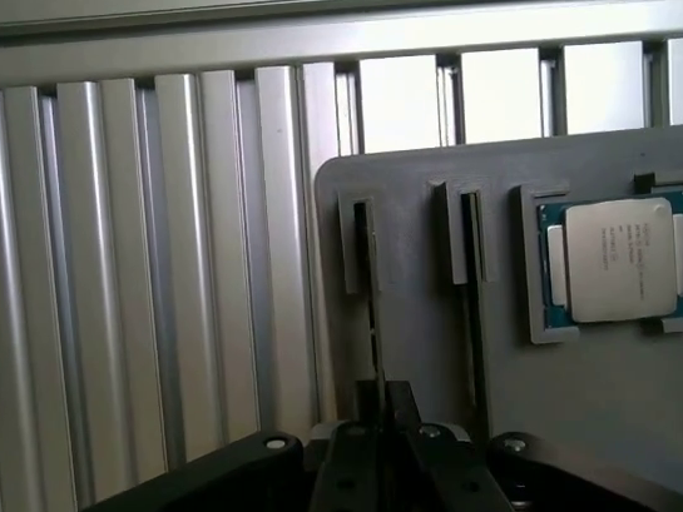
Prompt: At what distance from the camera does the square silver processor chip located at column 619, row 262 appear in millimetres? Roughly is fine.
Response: 175

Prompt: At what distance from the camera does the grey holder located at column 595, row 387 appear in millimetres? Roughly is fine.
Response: 190

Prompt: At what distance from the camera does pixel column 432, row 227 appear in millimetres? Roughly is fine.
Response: 191

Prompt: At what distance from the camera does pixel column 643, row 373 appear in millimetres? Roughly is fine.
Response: 189

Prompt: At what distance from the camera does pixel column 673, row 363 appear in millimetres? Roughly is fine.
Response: 189

